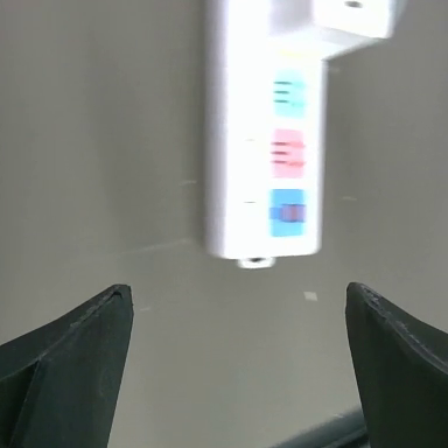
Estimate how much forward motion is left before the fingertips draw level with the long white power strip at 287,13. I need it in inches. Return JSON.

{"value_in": 8.0}

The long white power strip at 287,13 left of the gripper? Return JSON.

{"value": false}

